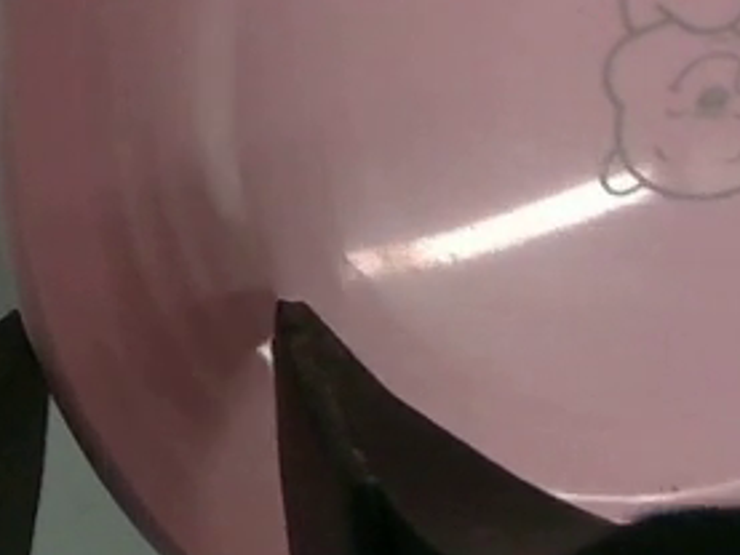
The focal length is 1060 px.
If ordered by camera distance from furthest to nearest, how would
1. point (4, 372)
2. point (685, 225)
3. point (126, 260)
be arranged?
point (685, 225) > point (126, 260) > point (4, 372)

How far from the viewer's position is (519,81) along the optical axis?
0.466 ft

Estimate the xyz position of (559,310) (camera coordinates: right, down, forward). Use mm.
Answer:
(26, 4, 158)

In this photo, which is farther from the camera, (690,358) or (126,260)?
(690,358)

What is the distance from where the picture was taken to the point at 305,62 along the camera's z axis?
5.26 inches

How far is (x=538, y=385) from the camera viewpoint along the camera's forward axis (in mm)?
162

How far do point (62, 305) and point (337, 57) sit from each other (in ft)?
0.154

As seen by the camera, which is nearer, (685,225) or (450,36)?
(450,36)

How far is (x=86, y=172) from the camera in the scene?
127 millimetres

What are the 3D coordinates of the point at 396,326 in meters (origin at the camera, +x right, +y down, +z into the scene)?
(0.003, 0.007, 0.152)

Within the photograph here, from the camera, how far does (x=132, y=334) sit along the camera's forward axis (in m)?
0.136

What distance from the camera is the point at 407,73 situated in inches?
5.42

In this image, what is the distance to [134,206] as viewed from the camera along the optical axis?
131 millimetres

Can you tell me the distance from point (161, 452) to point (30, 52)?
55 mm

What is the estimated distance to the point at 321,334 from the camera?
12.8cm

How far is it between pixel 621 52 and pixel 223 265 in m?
0.060

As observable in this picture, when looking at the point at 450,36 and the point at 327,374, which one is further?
the point at 450,36

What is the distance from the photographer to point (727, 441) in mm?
175

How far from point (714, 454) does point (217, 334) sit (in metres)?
0.082

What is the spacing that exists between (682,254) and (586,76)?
0.032 m

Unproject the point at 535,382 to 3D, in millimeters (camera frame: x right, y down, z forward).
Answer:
(24, 15, 162)

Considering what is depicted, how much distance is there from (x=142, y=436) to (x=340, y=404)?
44mm

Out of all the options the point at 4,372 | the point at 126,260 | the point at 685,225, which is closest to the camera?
the point at 4,372
